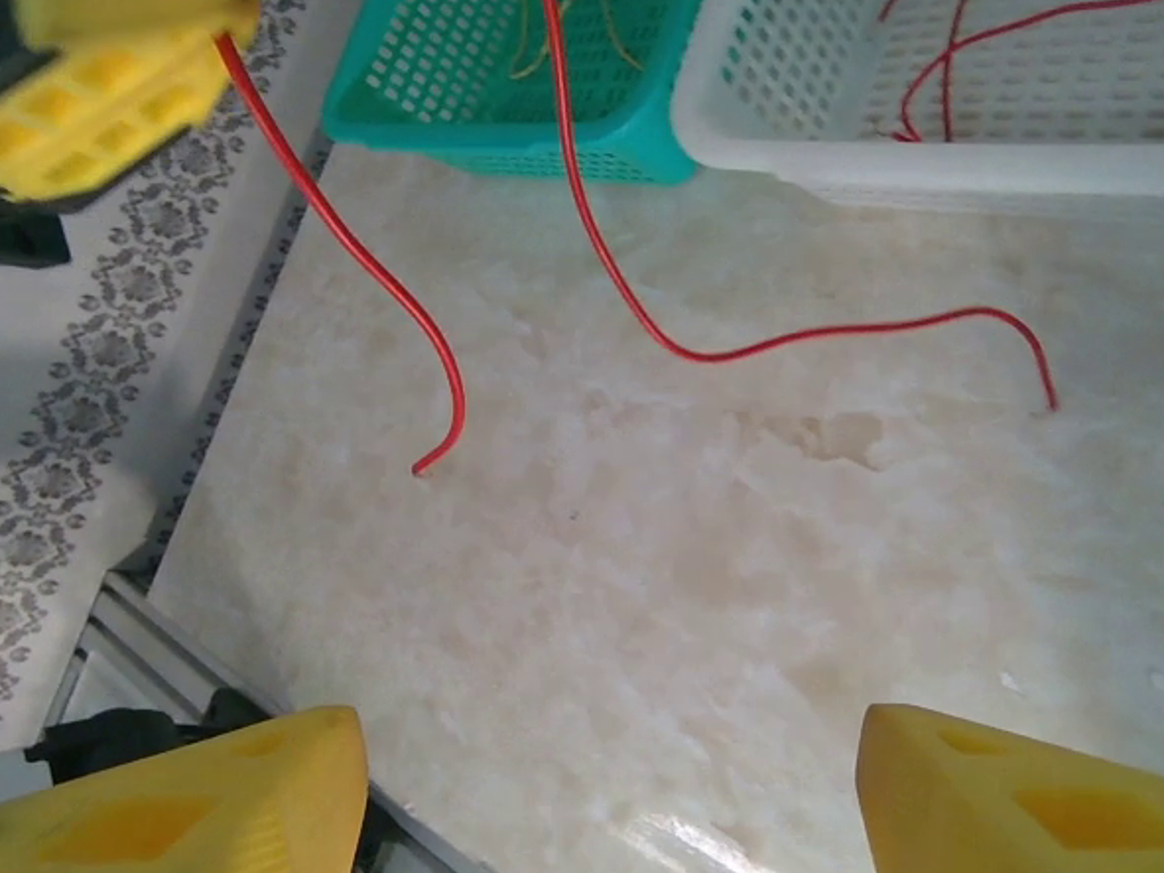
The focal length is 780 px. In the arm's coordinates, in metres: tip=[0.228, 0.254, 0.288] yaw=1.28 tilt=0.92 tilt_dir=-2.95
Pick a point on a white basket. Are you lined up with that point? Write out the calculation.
White basket: pixel (1068, 107)
Spot straight below the gripper: (962, 724)
Error right in the image ≈ 0.087 m
Error up in the image ≈ 0.267 m
Image right, in the arm's axes = (cos(yaw), sin(yaw)) = (cos(1.28), sin(1.28)) = (0.287, 0.958)
Image up, in the arm's axes = (-sin(yaw), cos(yaw)) = (-0.958, 0.287)
Move = error right * image right + error up * image up = 0.087 * (0.287, 0.958) + 0.267 * (-0.958, 0.287) = (-0.231, 0.160) m
Goal = tip + move = (0.228, 0.254) + (-0.231, 0.160) = (-0.003, 0.414) m
Distance to move = sqrt((-0.231)^2 + 0.160^2) = 0.281 m
Lined up (within 0.02 m)? 0.281 >= 0.02, so no
